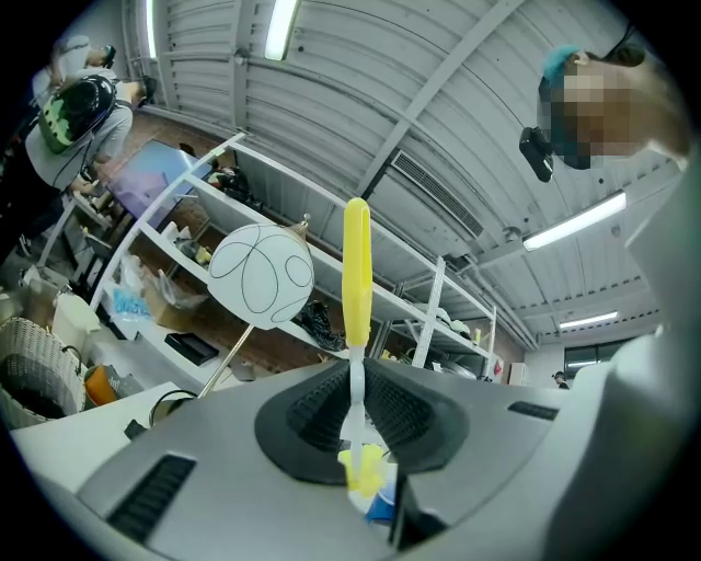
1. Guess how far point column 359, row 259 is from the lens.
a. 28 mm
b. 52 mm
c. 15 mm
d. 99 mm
d
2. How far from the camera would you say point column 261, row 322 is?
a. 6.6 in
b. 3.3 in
a
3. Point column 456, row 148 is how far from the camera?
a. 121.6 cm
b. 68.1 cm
a
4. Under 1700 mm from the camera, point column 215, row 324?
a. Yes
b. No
a
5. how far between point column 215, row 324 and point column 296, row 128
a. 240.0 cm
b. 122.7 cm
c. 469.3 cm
a
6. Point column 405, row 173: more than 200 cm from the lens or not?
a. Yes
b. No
b
